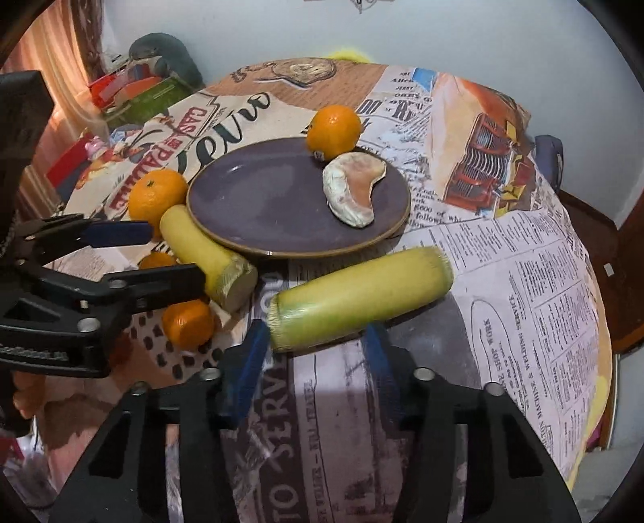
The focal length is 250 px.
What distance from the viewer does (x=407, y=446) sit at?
0.342ft

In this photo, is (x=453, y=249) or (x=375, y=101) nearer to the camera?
(x=453, y=249)

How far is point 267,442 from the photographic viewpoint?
4.31 inches

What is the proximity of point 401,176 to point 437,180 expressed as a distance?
39mm

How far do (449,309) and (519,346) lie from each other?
6.3 cm

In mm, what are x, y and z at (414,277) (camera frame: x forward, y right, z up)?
(133, 56, -6)

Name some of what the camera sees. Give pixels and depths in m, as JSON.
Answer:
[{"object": "plate", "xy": [258, 208], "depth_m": 0.200}]

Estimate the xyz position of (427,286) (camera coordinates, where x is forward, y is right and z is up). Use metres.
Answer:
(0.133, 0.065, -0.011)

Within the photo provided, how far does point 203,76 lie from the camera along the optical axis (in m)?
1.072

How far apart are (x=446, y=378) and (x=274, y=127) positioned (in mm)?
356

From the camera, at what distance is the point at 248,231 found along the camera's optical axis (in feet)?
0.566

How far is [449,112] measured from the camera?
0.276 meters

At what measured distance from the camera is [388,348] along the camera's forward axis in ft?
0.311

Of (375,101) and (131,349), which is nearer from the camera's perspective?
(131,349)

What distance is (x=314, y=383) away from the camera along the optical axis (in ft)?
0.425

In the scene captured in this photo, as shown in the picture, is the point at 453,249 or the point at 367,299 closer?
the point at 367,299

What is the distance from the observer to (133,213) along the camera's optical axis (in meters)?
0.181

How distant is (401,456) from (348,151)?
25.0 cm
